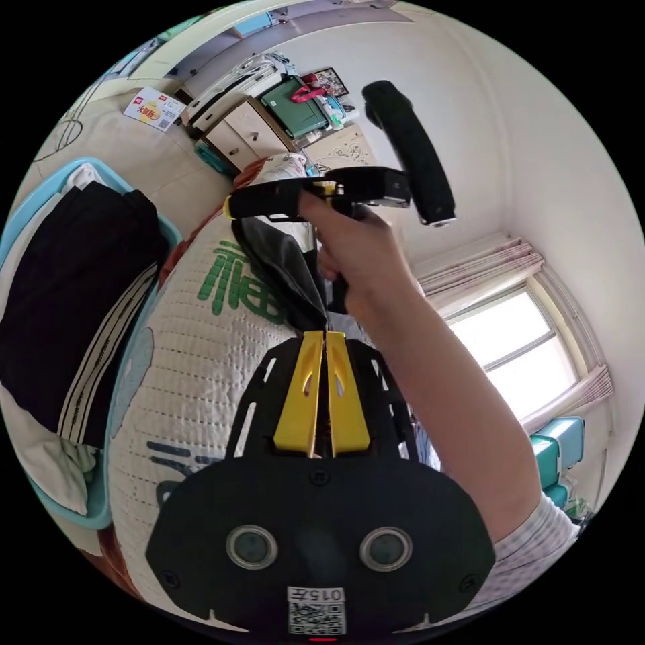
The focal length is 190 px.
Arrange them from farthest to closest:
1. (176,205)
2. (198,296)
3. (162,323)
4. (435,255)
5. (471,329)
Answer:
(435,255), (471,329), (176,205), (198,296), (162,323)

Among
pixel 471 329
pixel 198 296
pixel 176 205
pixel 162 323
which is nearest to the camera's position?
pixel 162 323

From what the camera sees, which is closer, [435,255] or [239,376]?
[239,376]

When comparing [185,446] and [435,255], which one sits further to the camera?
[435,255]

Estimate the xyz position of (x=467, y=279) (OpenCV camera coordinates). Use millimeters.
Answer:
(1775, -609, 1902)

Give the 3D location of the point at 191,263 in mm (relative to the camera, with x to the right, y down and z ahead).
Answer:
(-136, -66, 157)

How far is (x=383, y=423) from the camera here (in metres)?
0.07

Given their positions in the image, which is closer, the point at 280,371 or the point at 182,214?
the point at 280,371

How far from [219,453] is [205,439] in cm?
1.2

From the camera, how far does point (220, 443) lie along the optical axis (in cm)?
9.2

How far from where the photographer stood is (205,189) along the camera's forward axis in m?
0.79

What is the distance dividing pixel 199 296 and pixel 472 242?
321.7 centimetres

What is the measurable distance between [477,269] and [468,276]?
17.2 cm

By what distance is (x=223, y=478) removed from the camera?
0.04 meters

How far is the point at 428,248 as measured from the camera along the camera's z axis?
2283mm

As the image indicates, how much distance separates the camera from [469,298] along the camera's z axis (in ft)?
6.03

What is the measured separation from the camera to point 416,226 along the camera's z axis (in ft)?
6.59

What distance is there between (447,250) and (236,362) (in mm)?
3080

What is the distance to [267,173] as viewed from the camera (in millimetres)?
495

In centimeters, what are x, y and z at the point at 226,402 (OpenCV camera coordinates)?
(-6.6, 4.9, 10.9)

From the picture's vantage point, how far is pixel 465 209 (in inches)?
66.61

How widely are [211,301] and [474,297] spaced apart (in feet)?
8.36

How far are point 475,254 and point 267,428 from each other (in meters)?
2.97
